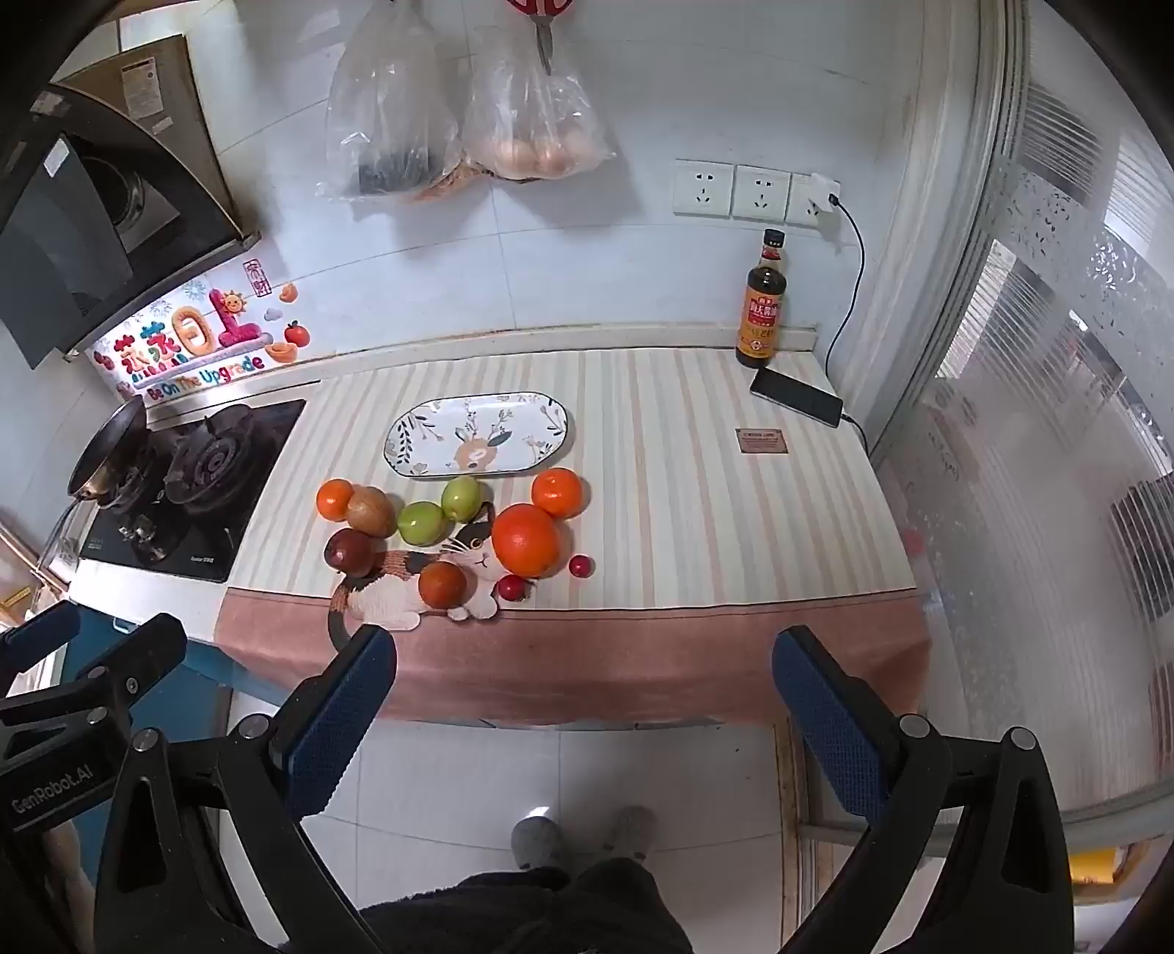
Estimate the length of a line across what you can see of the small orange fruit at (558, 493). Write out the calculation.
Physical size: about 6.4 cm
Edge pixels: (531, 493), (582, 493)
Size in pixels = 582 - 531 = 51 px
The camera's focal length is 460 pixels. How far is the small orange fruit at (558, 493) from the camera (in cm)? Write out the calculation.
Depth = focal length * physical size / size in pixels = 460 * 6.4 / 51 = 57.7 cm
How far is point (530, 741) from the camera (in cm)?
110.5
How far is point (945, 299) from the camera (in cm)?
45.3
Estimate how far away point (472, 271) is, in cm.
66.3
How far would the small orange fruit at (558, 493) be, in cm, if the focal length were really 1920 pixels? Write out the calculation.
Depth = focal length * physical size / size in pixels = 1920 * 6.4 / 51 = 240.9 cm
